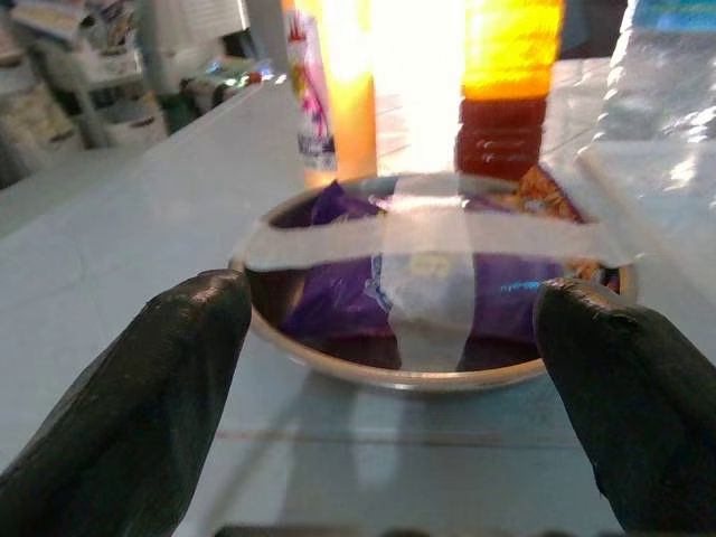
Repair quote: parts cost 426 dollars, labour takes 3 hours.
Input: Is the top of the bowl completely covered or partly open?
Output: It is partly open, with strips of tape crossing over it.
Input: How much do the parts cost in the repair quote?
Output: 426 dollars
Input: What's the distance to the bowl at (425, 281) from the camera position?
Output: 16.7 centimeters.
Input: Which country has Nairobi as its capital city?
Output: Nairobi is the capital of Kenya.
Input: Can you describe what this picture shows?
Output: Two dark gripper fingers are on either side of a metal bowl holding purple packets under crossed strips of tape, with bottles standing behind it on a pale table.
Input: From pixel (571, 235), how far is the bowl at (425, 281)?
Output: 6.5 centimeters.
